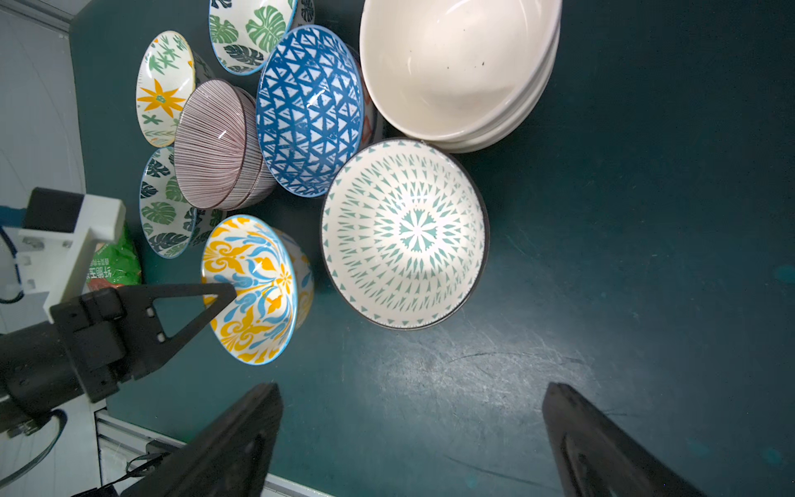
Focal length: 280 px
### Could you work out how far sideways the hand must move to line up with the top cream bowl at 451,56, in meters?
That's 0.035 meters to the right.

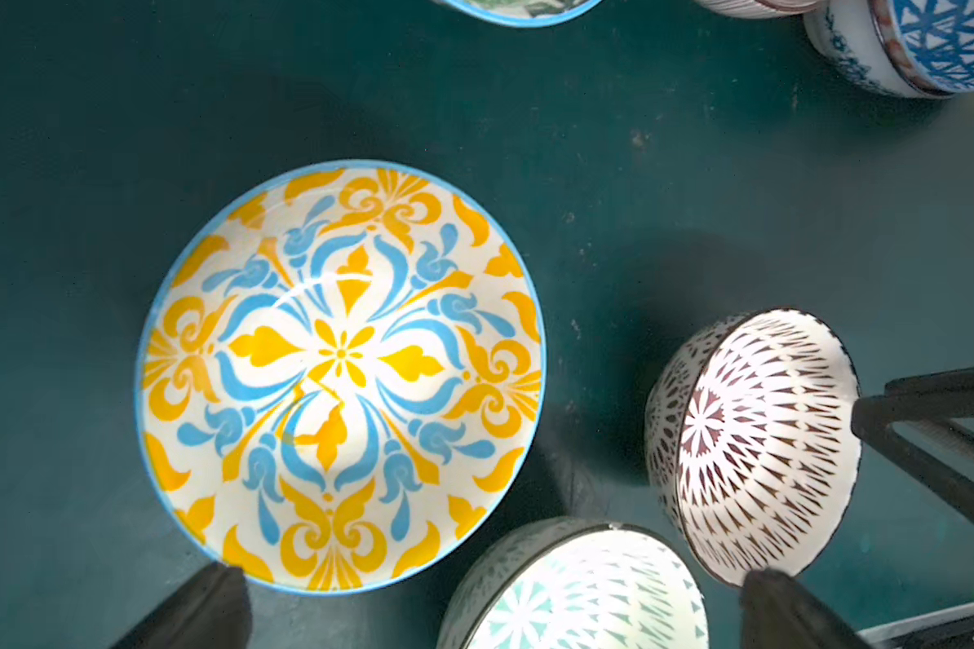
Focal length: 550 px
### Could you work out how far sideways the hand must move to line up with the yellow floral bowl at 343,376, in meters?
That's 0.056 meters to the left.

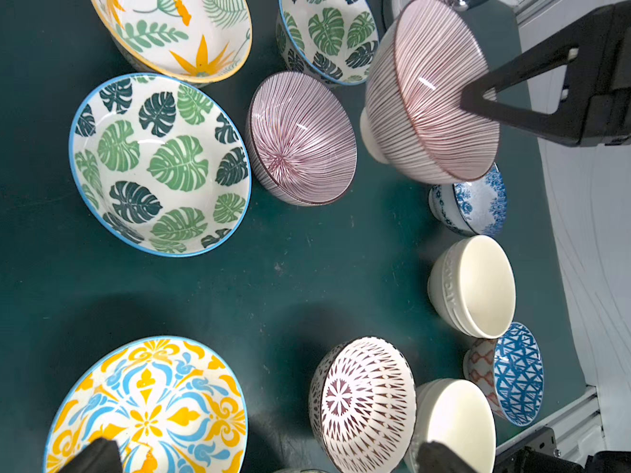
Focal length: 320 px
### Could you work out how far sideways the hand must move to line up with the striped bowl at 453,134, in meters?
That's 0.140 meters to the right.

